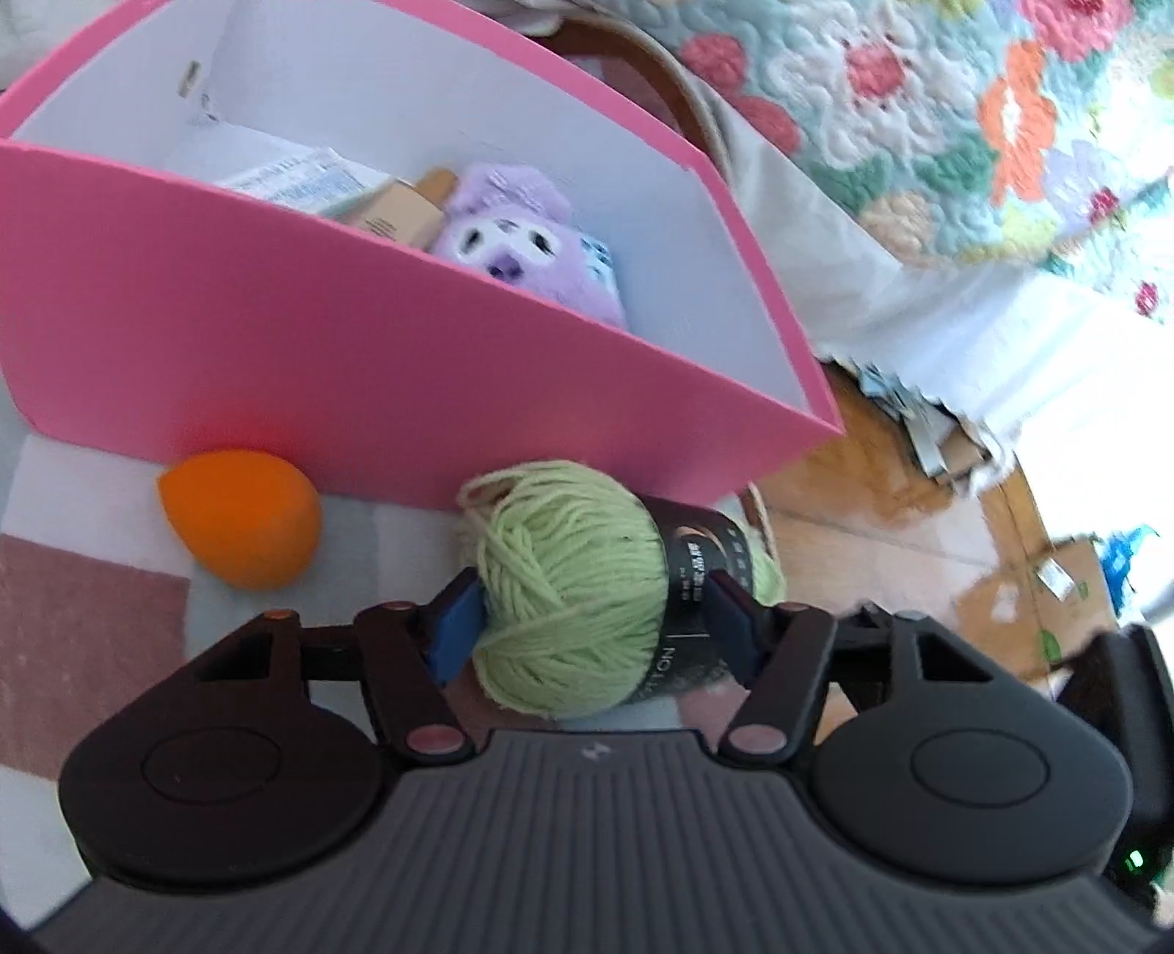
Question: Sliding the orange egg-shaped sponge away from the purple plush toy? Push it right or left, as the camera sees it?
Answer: Left

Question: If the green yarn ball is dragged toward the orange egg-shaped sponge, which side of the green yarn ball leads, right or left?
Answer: Left

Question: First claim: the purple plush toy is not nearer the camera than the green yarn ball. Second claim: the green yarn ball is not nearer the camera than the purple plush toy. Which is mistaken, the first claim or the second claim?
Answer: The second claim

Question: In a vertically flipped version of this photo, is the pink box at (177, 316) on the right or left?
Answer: Left

